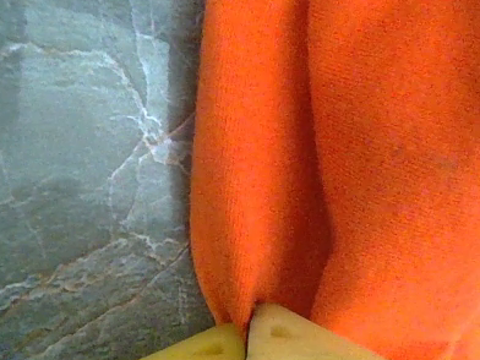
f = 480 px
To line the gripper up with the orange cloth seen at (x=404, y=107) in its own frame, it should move 2.8 cm to the right and 4.3 cm up.
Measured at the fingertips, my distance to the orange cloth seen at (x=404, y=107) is 5.2 cm.
